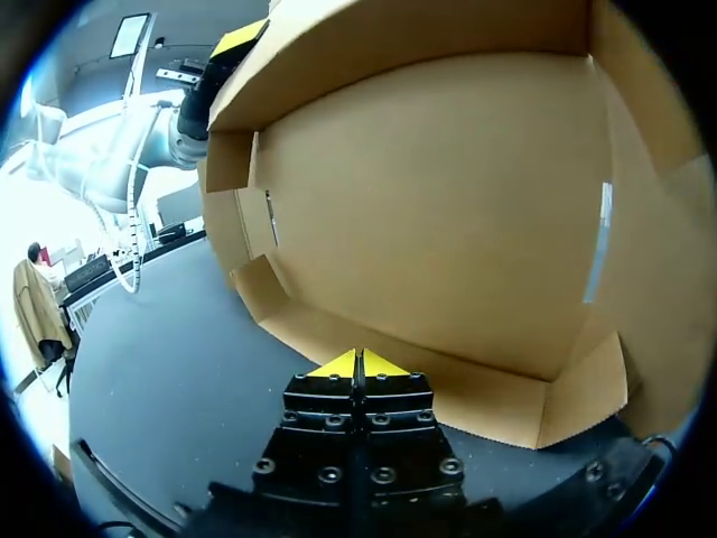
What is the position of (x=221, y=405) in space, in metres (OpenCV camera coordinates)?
(-0.071, 0.069, 0.090)

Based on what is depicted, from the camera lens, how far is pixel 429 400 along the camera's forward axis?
0.07 meters

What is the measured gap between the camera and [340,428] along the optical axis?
0.210 feet

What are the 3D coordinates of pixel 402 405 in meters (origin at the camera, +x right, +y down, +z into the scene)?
(0.015, 0.048, 0.073)

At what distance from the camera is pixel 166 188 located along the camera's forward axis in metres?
2.02

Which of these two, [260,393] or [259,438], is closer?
[259,438]

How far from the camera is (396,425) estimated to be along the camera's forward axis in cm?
6.5

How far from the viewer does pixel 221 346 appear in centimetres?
13.6

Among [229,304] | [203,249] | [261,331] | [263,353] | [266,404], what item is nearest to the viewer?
[266,404]

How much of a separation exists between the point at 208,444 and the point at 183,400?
3.8cm

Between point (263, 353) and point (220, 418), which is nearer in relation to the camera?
point (220, 418)

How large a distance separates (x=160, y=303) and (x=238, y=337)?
0.17 m

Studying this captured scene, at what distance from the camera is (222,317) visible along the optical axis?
173mm

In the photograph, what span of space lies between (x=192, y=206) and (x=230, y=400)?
10.025 ft

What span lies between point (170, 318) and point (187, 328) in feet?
0.14

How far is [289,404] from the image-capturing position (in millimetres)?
73

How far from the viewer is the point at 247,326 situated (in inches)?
6.20

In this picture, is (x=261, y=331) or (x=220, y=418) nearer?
(x=220, y=418)

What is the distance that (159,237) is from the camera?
918 mm

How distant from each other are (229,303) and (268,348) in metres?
0.09

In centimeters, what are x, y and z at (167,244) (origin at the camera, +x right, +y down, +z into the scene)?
(-100.2, -12.7, 91.0)

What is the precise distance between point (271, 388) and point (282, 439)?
0.05 meters

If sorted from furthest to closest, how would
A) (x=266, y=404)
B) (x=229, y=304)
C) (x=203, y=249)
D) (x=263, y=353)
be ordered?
1. (x=203, y=249)
2. (x=229, y=304)
3. (x=263, y=353)
4. (x=266, y=404)
